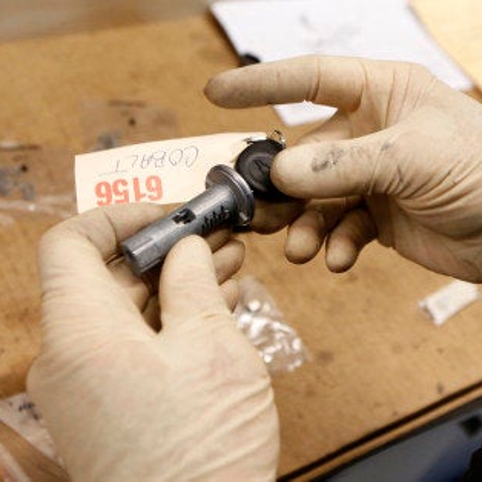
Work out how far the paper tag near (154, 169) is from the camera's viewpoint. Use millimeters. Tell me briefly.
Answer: The paper tag near (154, 169) sits about 421 millimetres away.
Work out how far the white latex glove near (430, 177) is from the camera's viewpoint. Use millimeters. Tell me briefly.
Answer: The white latex glove near (430, 177) sits about 397 millimetres away.
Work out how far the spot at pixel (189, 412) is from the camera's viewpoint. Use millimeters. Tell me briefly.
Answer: The spot at pixel (189, 412) sits about 332 millimetres away.
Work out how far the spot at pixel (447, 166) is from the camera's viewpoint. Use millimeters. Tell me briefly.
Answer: The spot at pixel (447, 166) sits about 396 millimetres away.
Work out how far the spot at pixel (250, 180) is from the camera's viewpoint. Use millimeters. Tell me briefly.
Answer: The spot at pixel (250, 180) sits about 397 millimetres away.
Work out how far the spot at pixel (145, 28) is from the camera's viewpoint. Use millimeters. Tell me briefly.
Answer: The spot at pixel (145, 28) sits about 616 millimetres away.
